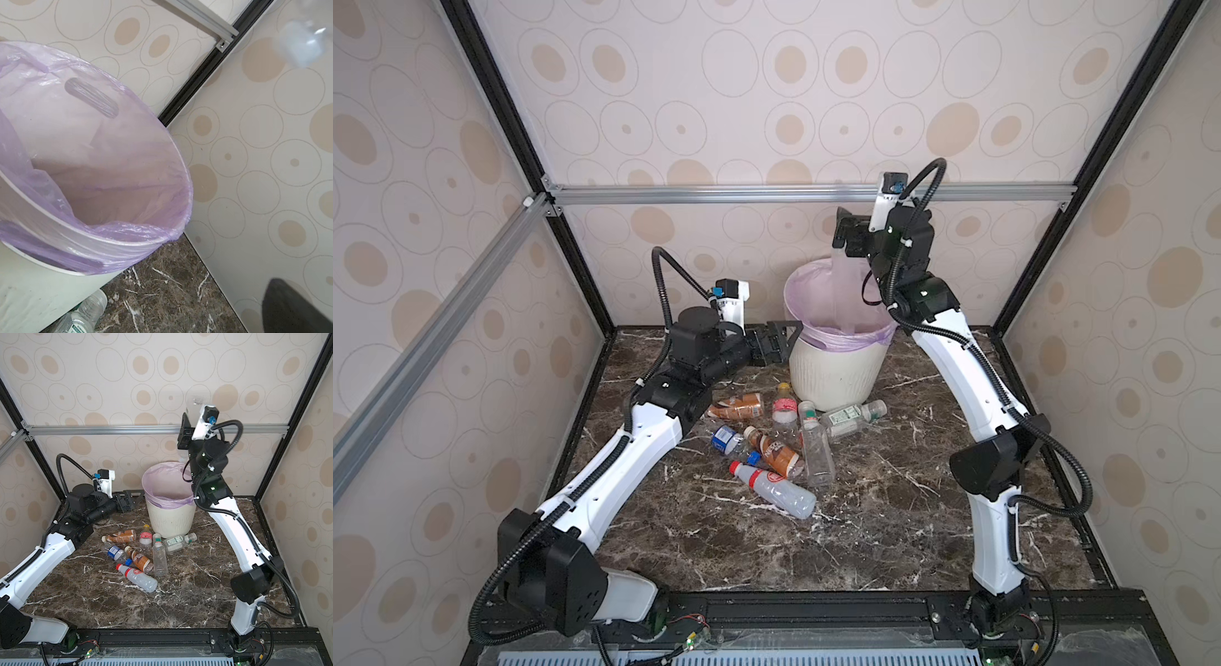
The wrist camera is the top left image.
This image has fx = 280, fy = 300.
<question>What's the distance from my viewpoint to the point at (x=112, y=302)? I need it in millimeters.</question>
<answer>Somewhere near 520mm.</answer>
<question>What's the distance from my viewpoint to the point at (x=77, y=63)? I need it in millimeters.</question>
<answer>Somewhere near 354mm.</answer>
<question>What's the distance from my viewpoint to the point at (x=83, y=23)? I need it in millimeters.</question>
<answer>Somewhere near 450mm.</answer>
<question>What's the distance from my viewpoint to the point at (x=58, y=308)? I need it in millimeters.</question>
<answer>Somewhere near 293mm.</answer>
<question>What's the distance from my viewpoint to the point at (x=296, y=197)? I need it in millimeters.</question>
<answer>Somewhere near 718mm.</answer>
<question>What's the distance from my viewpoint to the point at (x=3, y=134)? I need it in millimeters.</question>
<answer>Somewhere near 189mm.</answer>
